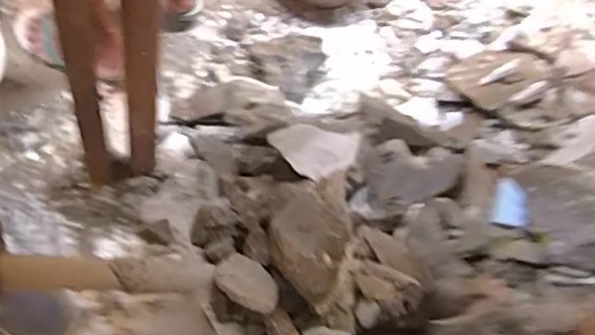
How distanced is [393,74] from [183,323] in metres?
0.614

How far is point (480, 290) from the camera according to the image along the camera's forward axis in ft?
2.848

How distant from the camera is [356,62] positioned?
4.096ft

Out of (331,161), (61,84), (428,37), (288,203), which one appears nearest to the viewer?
(288,203)

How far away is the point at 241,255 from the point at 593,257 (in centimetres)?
42.3

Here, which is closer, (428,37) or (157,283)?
(157,283)

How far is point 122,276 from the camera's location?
63.9 centimetres

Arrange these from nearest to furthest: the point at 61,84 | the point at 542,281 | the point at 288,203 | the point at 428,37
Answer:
the point at 288,203 < the point at 542,281 < the point at 61,84 < the point at 428,37

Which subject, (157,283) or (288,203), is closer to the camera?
(157,283)

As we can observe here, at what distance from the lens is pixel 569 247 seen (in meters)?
0.832

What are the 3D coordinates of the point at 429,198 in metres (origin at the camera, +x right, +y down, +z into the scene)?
(0.193, 0.048, 0.988)

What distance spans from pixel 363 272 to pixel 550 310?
0.262m

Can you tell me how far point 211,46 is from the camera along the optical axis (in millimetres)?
1191

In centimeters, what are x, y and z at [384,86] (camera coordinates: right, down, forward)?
(15.4, -15.1, 121.3)

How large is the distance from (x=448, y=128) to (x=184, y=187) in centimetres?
47.1

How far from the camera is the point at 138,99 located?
2.891 feet

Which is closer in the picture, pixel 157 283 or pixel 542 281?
pixel 157 283

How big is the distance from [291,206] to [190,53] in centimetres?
53.4

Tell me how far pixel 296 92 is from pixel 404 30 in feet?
1.000

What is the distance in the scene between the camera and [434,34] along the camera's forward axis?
1318 millimetres

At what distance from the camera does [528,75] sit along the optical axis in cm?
109.9

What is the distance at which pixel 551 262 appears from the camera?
84.2 cm

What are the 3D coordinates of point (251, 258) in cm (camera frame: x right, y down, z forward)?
(-5.9, 11.2, 77.2)
